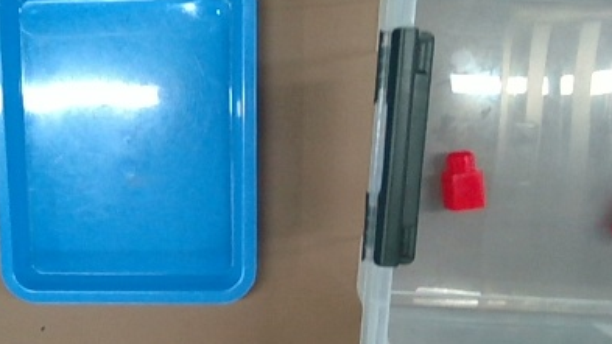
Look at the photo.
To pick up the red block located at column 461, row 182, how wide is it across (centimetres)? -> approximately 3.9 cm
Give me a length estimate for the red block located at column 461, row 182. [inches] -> approximately 2.3 in
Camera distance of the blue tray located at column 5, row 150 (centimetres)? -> approximately 60.4 cm
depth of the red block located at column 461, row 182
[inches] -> approximately 23.0 in
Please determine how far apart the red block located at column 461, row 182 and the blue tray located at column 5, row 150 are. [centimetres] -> approximately 45.1 cm
